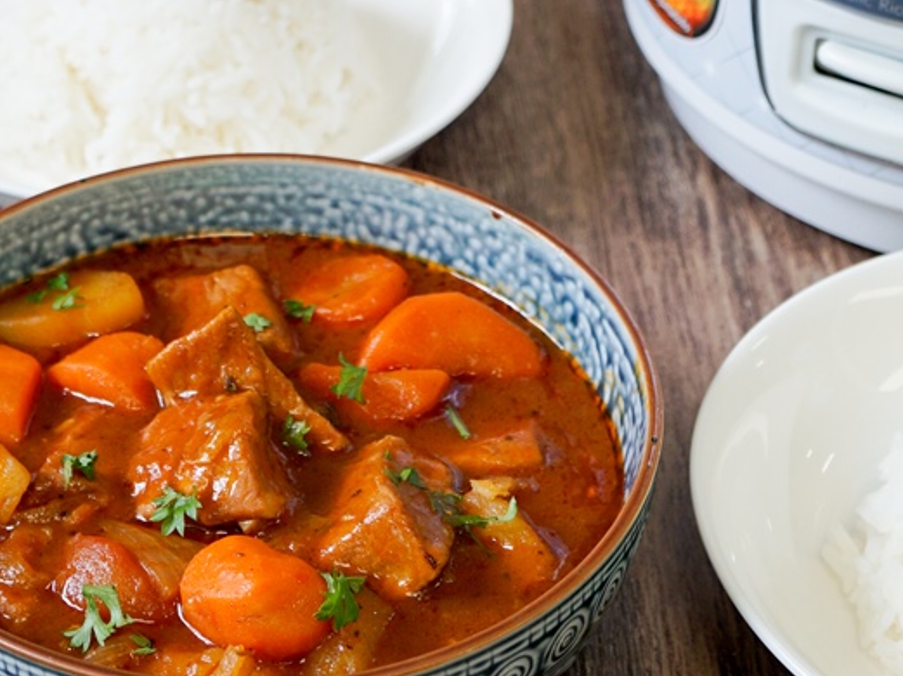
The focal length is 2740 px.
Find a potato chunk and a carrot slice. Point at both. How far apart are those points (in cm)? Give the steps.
Potato chunk: at (63, 311), depth: about 63.4 cm
Carrot slice: at (451, 338), depth: about 63.1 cm
Difference across the image: about 9.0 cm
Depth difference = 63.4 - 63.1 = 0.3 cm
Total distance = sqrt(difference across the image^2 + depth difference^2) = sqrt(9.0^2 + 0.3^2) = 9.0 cm
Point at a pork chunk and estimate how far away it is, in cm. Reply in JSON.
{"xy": [234, 371], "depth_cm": 61.2}
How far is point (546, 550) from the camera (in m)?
0.58
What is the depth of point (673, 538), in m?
0.65
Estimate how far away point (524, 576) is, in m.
0.57
